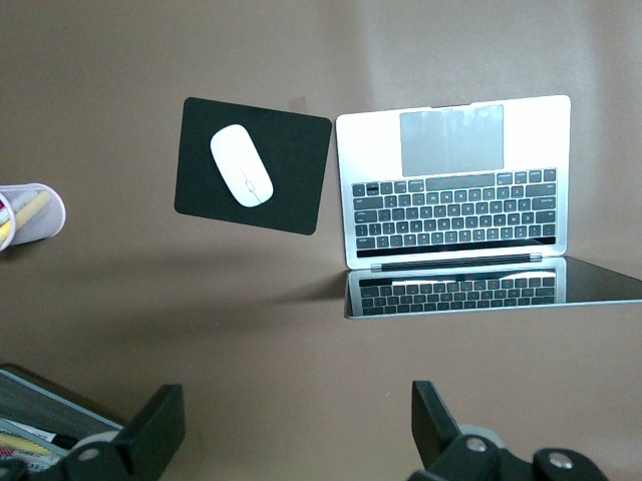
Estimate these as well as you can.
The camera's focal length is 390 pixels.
Could you estimate how far pixel (117, 341) is from the camera, in inches? -> I'd say 23.6 inches.
need distance pixel (149, 57) to pixel (398, 330)
Report lengths in inches. -> Just about 20.3 inches.
Find the real distance, not the image one, between pixel (419, 440) and pixel (117, 341). Report lengths in inches. -> roughly 23.2 inches
depth from camera for pixel (261, 412)
Report lengths in inches. -> Somewhere near 23.8 inches.
camera to pixel (149, 57) distance pls
Report lengths in inches. -> 20.6 inches, roughly.
Distance between pixel (97, 391) and pixel (261, 412) please
Report lengths in inches. -> They're about 10.5 inches apart.
Do you think pixel (398, 330) or pixel (419, 440) is closer to the camera? -> pixel (419, 440)
Is pixel (104, 48) or is pixel (97, 391) the farther one from the camera? -> It would be pixel (97, 391).
